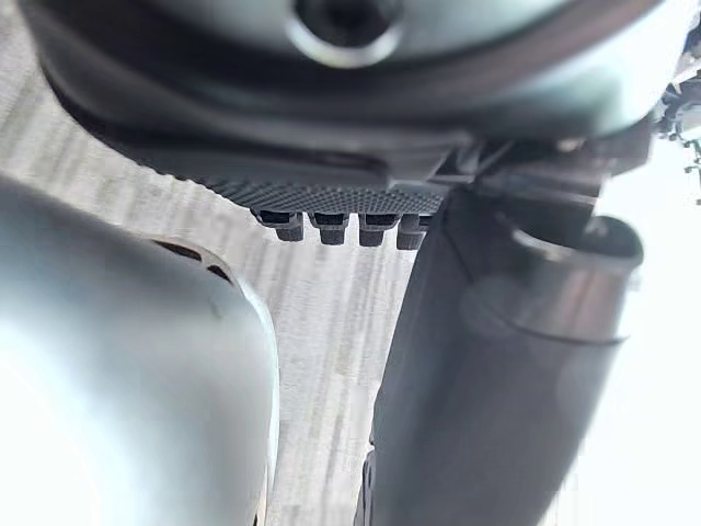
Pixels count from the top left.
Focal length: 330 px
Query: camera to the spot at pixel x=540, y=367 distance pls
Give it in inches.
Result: around 2.2 inches
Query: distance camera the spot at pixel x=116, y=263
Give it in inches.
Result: around 4.3 inches
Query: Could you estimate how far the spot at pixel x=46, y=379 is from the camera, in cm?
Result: around 8.3 centimeters
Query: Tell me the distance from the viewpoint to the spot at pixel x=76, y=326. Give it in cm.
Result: around 9.2 centimeters
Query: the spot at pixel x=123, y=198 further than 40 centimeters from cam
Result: yes
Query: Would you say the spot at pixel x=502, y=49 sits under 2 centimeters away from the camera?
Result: no
